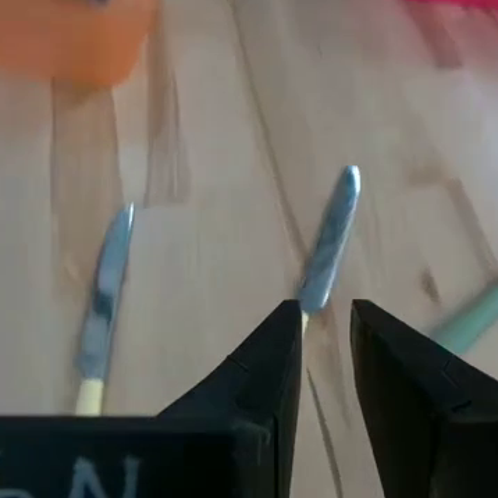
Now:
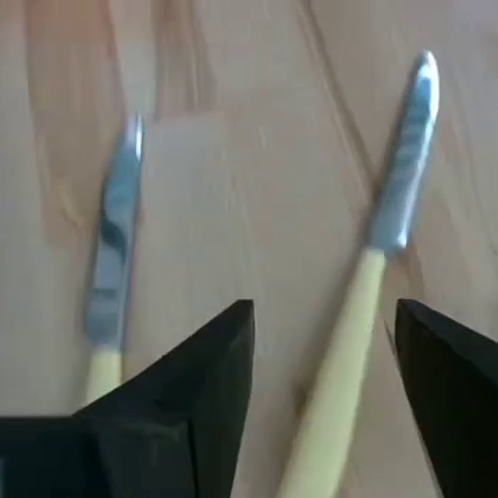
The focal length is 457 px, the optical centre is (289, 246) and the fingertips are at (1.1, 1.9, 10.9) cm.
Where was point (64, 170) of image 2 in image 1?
[69, 244]
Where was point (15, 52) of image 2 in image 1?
[43, 151]
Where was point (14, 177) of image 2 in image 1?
[32, 249]
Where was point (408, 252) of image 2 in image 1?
[327, 313]
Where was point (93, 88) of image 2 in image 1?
[99, 181]
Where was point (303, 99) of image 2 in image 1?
[256, 194]
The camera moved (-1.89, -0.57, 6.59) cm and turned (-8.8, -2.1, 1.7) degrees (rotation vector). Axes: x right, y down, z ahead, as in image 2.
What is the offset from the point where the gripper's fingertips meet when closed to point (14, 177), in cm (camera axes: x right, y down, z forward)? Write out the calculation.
In image 1: (32, 249)
Lens distortion: small
With the camera's turn undone = (32, 249) rotated by (8.8, 2.1, -1.7) degrees = (50, 186)
Parallax in x = 50 − 14 = 36 px
Pixels from centre = 50 − 289 = -239 px
Depth = (focal length × move right − pixels from centre × move ahead) / parallax = (457 × (-1.89) − (-239) × 6.59) / 36 = (-863.73 − (-1575.01)) / 36 = 711.28 / 36 = 19.8 cm
Right of the camera = (x − centre x) × depth / focal length = (14 − 289) × 19.8 / 457 = -11.9 cm
Down from the camera = (y − centre y) × depth / focal length = (177 − 246) × 19.8 / 457 = -3.0 cm
From the fingertips = (right, down, depth) − fingertips = (-11.9, -3.0, 19.8) − (1.1, 1.9, 10.9) = (-13.0, -4.9, 8.9) cm
Between the fingers? no
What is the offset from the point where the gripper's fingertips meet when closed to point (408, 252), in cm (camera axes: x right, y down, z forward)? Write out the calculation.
In image 1: (327, 313)
Lens distortion: small
With the camera's turn undone = (327, 313) rotated by (8.8, 2.1, -1.7) degrees = (344, 241)
Parallax in x = 344 − 408 = -64 px
Pixels from centre = 344 − 289 = 55 px
Depth = (focal length × move right − pixels from centre × move ahead) / parallax = (457 × (-1.89) − 55 × 6.59) / (-64) = (-863.73 − 362.45) / (-64) = -1226.18 / (-64) = 19.2 cm
Right of the camera = (x − centre x) × depth / focal length = (408 − 289) × 19.2 / 457 = 5.0 cm
Down from the camera = (y − centre y) × depth / focal length = (252 − 246) × 19.2 / 457 = 0.3 cm
From the fingertips = (right, down, depth) − fingertips = (5.0, 0.3, 19.2) − (1.1, 1.9, 10.9) = (3.9, -1.6, 8.3) cm
Between the fingers? no
